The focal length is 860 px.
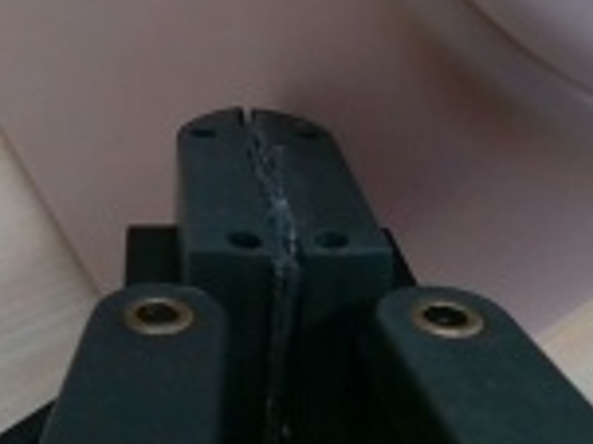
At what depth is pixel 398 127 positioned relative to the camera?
92 mm

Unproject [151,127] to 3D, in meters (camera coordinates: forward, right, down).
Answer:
(0.146, -0.025, -0.016)

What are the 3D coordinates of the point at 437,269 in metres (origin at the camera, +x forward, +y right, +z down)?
(0.102, 0.016, 0.005)

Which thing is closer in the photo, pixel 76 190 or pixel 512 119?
pixel 512 119

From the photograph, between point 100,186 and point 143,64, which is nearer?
point 143,64

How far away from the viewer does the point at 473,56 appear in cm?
7.8

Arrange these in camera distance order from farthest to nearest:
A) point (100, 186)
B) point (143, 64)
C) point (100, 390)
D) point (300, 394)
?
point (100, 186)
point (143, 64)
point (300, 394)
point (100, 390)

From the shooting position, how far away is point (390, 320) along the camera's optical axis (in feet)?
0.252

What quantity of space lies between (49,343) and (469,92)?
12.3 cm

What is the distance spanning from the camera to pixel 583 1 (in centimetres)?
7.2

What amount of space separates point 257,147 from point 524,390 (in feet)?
0.145

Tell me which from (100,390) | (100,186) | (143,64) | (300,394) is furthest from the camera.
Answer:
(100,186)

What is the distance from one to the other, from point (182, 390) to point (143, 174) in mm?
98

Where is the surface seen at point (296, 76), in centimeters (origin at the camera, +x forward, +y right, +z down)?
(9.8, 0.0, -1.7)

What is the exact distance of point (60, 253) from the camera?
18.9 centimetres

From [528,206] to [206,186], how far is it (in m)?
0.033

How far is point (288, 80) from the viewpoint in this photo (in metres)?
0.100

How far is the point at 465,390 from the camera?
0.224ft

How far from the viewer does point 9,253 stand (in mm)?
184

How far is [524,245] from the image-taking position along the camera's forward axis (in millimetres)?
95

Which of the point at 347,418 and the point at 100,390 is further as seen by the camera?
the point at 347,418

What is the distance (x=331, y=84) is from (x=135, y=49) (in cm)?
5.2
